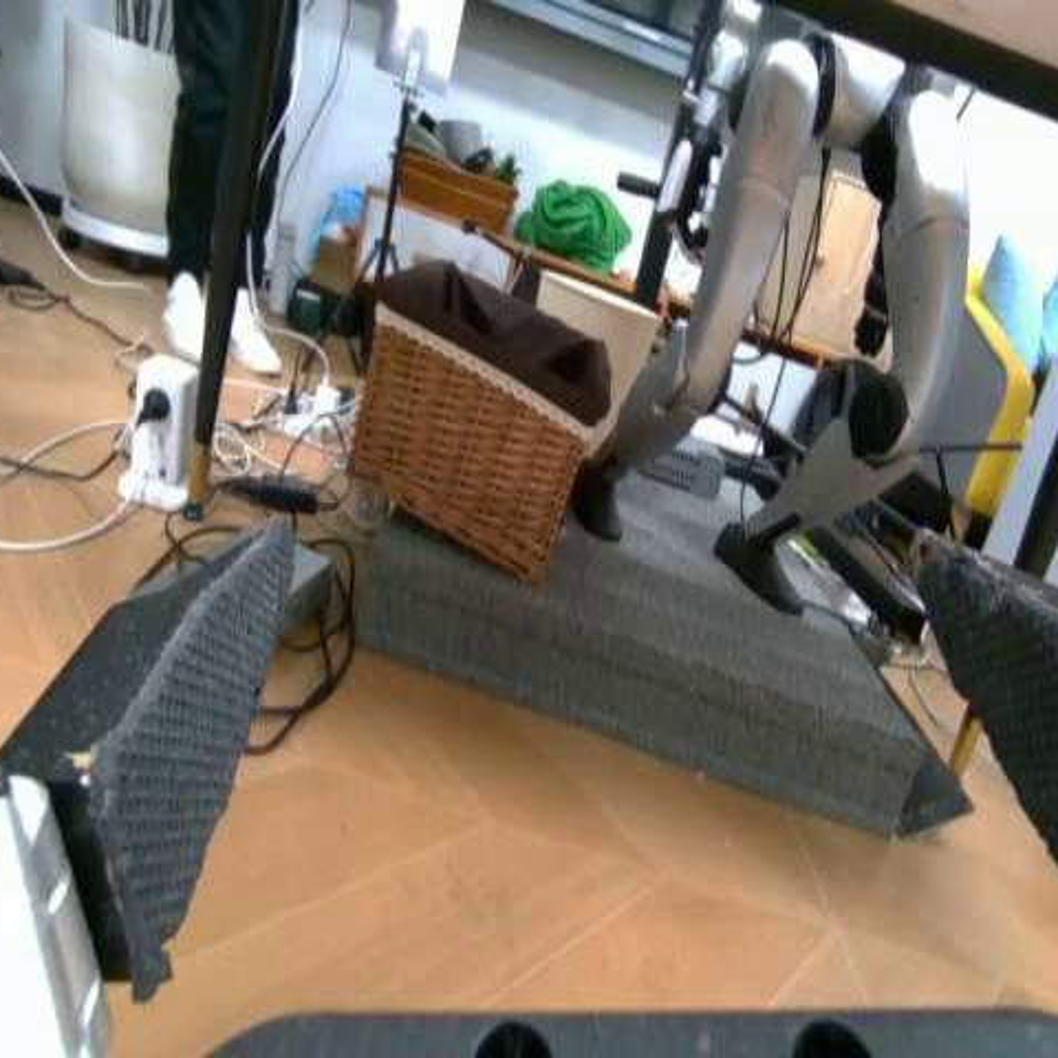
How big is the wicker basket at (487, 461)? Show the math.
True size ≈ 28.5 cm
Edges: (365, 391), (565, 506)
Size in the image = √((565 − 365)² + (506 − 391)²) = 231 px
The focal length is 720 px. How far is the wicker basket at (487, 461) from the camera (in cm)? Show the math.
Distance from the camera = focal length × true size ÷ size in the image = 720 × 28.5 ÷ 231 = 88.8 cm
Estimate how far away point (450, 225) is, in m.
2.16
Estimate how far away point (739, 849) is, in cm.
84.0
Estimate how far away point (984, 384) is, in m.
1.98
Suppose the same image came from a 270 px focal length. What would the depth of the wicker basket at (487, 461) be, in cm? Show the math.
Distance from the camera = focal length × true size ÷ size in the image = 270 × 28.5 ÷ 231 = 33.3 cm
